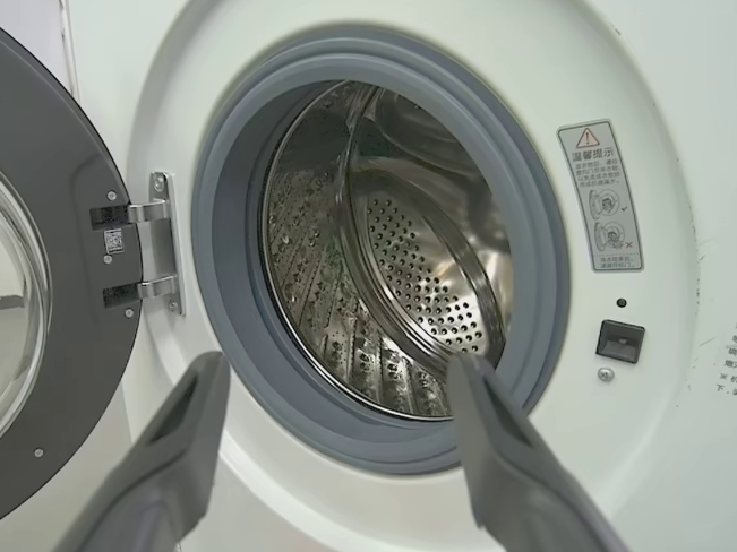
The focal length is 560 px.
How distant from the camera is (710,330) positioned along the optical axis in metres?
0.287

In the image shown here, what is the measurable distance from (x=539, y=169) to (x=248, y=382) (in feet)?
1.078

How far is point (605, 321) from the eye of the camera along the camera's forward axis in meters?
0.330

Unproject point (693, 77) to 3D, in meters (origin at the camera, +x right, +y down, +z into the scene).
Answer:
(0.147, -0.091, 0.263)

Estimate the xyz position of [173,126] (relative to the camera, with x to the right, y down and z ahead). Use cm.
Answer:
(-17.8, -13.5, 48.4)

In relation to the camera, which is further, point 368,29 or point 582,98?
point 368,29

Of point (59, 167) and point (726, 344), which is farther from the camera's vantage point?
point (59, 167)

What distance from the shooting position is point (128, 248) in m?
0.498

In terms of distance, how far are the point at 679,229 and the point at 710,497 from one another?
14.4 cm

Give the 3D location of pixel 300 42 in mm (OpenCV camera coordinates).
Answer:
(-50, -167, 391)

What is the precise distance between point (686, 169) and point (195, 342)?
0.444m

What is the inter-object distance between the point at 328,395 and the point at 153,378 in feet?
0.649

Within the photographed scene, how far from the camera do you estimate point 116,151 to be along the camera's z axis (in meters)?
0.508

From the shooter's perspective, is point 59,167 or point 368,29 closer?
point 368,29

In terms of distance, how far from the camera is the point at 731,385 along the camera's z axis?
0.287m

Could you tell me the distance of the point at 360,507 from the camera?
480 mm

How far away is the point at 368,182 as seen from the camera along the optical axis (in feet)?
2.414

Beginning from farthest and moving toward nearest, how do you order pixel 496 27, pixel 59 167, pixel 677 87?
pixel 59 167 → pixel 496 27 → pixel 677 87

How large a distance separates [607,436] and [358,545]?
24.3 cm

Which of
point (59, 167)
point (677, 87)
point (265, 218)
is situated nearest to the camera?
point (677, 87)

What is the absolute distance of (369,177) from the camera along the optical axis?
0.733 m

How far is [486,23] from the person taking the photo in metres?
0.320

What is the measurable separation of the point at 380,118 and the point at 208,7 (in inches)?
11.80
